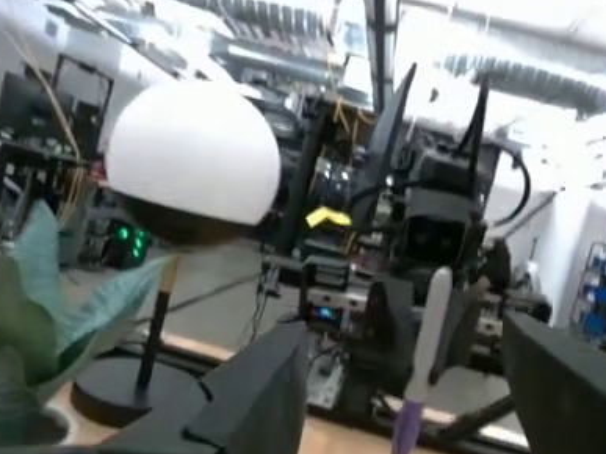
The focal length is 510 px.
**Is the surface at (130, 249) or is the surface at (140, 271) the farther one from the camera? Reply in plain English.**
The surface at (130, 249), by depth.

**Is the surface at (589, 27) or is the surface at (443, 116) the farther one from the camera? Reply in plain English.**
The surface at (443, 116), by depth.

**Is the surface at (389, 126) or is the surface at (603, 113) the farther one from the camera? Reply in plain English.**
The surface at (603, 113), by depth.

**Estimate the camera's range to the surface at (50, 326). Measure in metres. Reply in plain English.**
It's 0.37 m away.

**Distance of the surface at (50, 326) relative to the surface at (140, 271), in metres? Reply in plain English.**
It's about 0.10 m.

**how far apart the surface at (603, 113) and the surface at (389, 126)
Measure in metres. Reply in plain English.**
Around 3.95 m, point to point.

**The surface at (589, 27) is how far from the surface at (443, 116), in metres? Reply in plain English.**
1.50 m

